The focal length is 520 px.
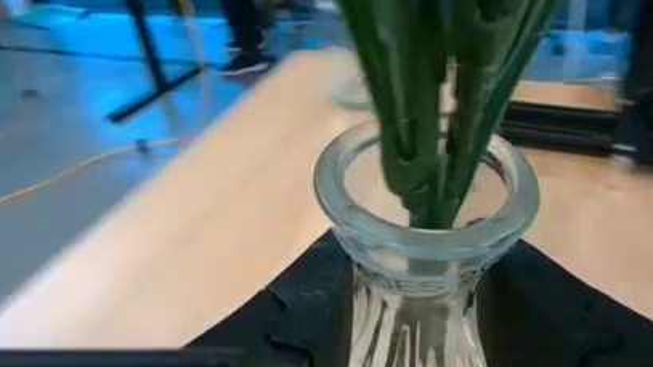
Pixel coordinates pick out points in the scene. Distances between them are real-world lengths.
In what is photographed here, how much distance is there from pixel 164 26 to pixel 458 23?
392.0 cm

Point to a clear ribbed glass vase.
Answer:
(419, 366)

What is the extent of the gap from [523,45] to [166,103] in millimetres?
3040

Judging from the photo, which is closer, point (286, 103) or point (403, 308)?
point (403, 308)

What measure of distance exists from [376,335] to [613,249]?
40.5cm

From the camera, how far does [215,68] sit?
3.245 meters

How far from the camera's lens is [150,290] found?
0.816 ft

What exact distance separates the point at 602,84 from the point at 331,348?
2.201ft

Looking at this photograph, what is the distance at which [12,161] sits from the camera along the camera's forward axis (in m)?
2.607

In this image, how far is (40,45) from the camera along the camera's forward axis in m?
3.981

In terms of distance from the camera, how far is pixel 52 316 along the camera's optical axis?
0.786 feet

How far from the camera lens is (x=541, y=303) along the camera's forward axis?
7.7cm

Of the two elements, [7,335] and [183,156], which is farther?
[183,156]

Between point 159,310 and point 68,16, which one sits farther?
point 68,16

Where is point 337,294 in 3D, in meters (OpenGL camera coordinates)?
(0.002, -0.017, -0.080)

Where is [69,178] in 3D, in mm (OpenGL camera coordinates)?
(-1151, 24, -2415)

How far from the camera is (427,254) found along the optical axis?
79 mm

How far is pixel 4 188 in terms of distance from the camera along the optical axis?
239.7 centimetres
